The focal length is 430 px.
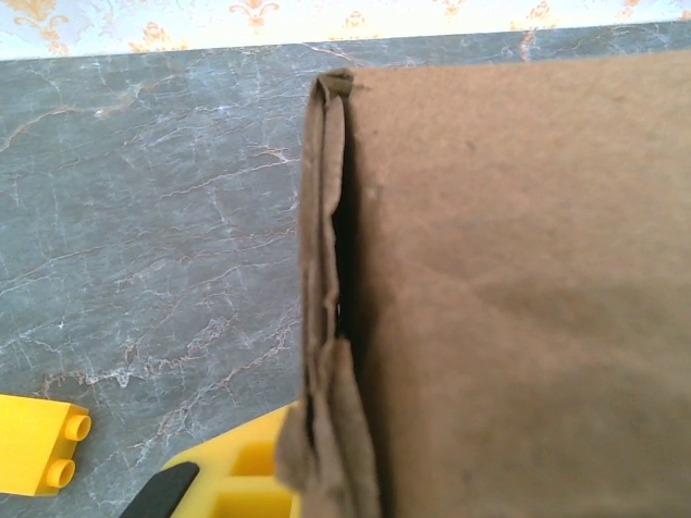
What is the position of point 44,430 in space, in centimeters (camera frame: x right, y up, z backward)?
(-11.3, -6.4, -15.7)

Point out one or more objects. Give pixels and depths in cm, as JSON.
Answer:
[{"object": "grey marble-patterned tabletop", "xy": [161, 216], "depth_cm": 22.1}, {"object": "small yellow toy brick", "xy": [35, 442], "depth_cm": 15.5}]

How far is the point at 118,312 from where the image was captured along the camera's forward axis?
19.5cm

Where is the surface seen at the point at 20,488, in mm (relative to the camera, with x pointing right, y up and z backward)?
(-115, -81, -148)

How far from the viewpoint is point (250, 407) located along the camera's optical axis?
6.99 inches

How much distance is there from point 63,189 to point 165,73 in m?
0.101

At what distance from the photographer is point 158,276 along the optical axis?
8.05 inches

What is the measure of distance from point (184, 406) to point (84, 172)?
5.73 inches

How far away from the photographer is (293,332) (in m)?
0.194

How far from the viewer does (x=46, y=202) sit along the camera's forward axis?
223mm

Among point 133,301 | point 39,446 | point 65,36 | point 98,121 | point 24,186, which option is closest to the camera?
point 39,446

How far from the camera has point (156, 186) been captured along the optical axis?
0.754 ft

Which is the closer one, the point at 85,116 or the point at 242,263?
the point at 242,263

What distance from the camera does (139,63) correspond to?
0.277 m

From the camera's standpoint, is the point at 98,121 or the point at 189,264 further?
the point at 98,121

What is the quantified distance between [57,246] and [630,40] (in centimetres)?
38.8

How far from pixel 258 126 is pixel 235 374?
0.480ft

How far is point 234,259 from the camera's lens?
8.29 inches
